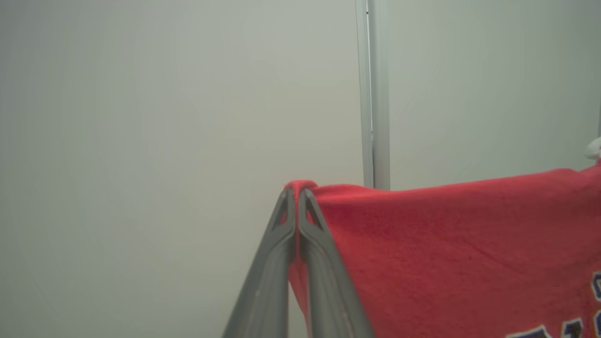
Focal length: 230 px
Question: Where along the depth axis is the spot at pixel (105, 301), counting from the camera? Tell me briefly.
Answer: 15.6 inches from the camera.

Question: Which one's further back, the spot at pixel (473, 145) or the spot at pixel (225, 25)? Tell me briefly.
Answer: The spot at pixel (473, 145), it's more distant.

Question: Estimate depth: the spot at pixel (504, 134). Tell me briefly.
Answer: 27.3 inches.

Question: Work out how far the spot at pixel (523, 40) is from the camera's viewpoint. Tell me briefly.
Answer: Approximately 23.9 inches.

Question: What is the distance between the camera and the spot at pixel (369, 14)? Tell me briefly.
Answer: 20.3 inches from the camera.

